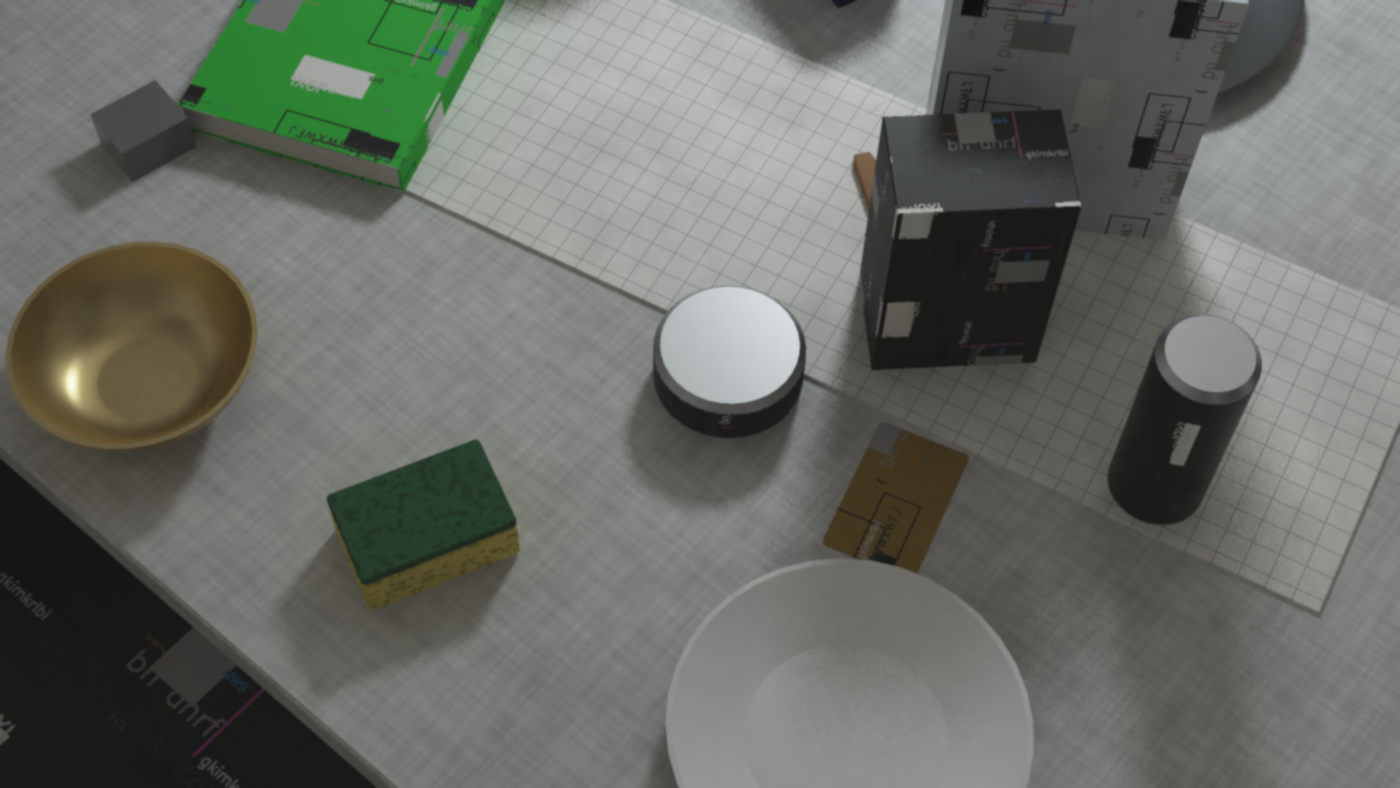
What depth would a depth sensor at the camera report for the box at (966, 237)? approximately 105.0 cm
Would the card at (896, 499) be more than 80 cm from the camera in this shot? (Y/N) Y
Give me the range from the camera to the spot at (1015, 283). approximately 108.9 cm
